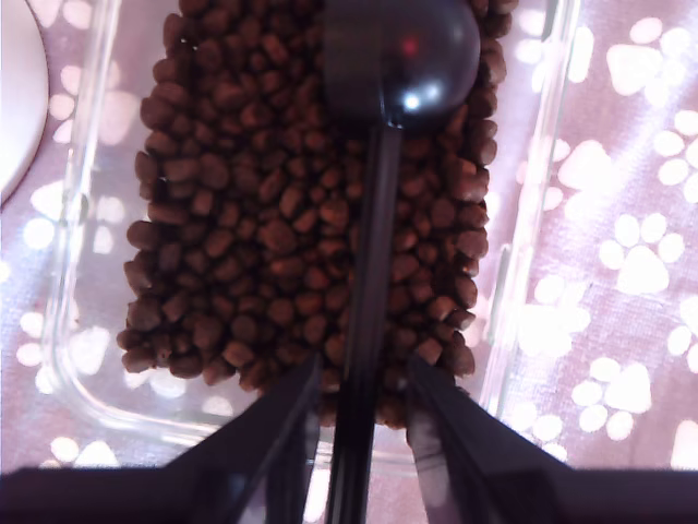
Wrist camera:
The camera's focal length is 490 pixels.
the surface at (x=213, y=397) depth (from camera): 185mm
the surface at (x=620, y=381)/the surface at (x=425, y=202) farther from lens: the surface at (x=620, y=381)
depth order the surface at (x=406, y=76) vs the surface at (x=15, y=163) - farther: the surface at (x=15, y=163)
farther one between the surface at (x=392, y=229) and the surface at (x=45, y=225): the surface at (x=45, y=225)
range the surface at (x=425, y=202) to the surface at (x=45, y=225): 136mm
